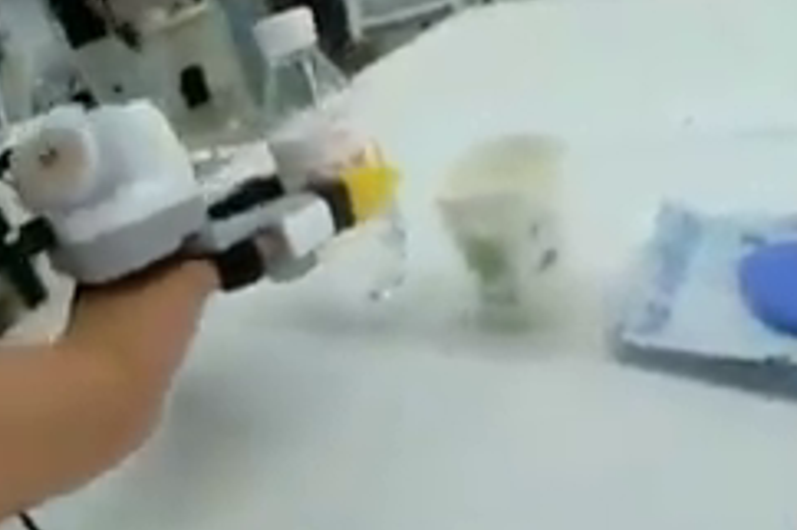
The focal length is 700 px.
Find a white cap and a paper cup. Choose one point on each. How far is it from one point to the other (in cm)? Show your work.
White cap: at (288, 31), depth ≈ 36.6 cm
Paper cup: at (502, 202), depth ≈ 31.9 cm
Gap across the image ≈ 14.4 cm
Depth gap = 36.6 - 31.9 = 4.7 cm
Distance = √(gap across the image² + depth gap²) = √(14.4² + 4.7²) = 15.1 cm
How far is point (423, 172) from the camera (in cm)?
58.1
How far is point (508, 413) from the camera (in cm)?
30.3
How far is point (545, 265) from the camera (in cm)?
34.2
